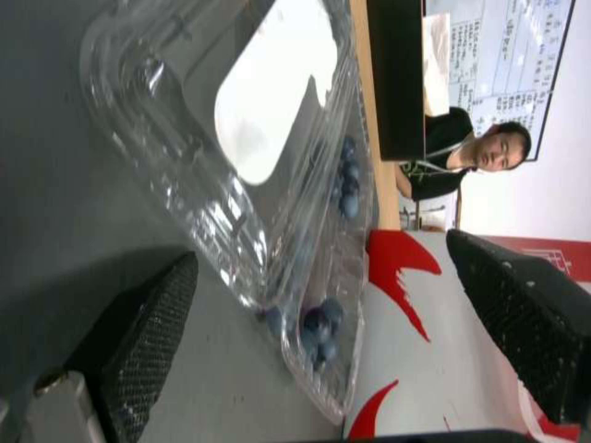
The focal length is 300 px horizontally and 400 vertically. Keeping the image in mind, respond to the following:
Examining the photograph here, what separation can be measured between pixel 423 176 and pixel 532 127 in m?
1.230

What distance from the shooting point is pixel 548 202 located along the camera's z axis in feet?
8.498

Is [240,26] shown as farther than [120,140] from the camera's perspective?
Yes

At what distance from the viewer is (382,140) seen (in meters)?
0.544

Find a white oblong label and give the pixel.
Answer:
[271,104]

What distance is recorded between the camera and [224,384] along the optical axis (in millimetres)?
141

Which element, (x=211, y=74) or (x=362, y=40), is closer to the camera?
(x=211, y=74)

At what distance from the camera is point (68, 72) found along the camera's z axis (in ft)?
0.265

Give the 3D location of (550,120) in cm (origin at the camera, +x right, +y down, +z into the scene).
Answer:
(196.9, -60.7, 229.4)

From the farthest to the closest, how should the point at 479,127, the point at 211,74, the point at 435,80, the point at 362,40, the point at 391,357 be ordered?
the point at 479,127
the point at 435,80
the point at 362,40
the point at 391,357
the point at 211,74

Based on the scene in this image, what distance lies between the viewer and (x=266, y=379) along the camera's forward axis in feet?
0.576

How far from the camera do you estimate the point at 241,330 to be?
0.154 meters

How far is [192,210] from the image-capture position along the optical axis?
123mm

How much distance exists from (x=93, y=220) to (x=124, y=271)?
1.6cm

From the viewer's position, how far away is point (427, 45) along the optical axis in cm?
50.1

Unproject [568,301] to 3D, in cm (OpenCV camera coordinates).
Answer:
(6.9, 1.4, 7.5)

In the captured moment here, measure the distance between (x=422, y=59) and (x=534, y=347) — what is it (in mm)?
461

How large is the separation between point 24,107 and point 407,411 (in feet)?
1.089
